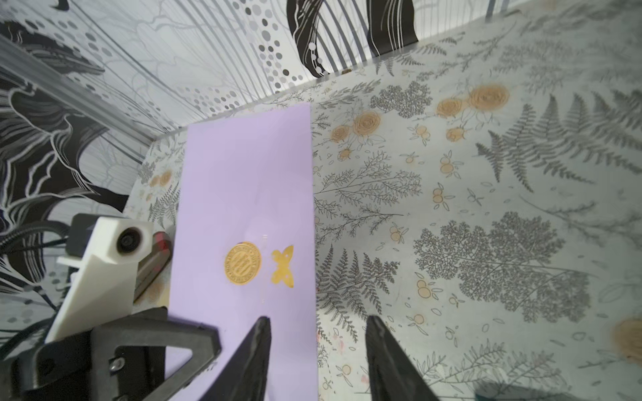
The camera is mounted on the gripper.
Is the TCP nearer the gold butterfly sticker or the gold round seal?

The gold butterfly sticker.

